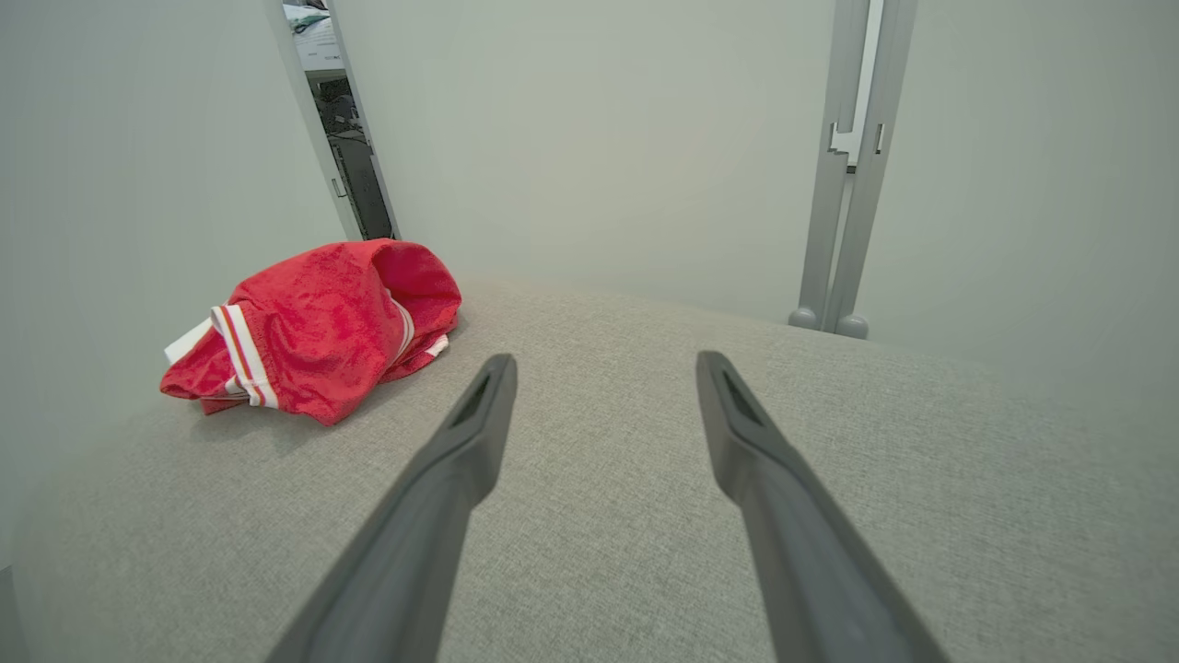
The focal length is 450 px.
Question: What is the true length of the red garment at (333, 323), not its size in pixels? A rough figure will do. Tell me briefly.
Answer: Judging from the image, the red garment at (333, 323) is about 23 cm long.

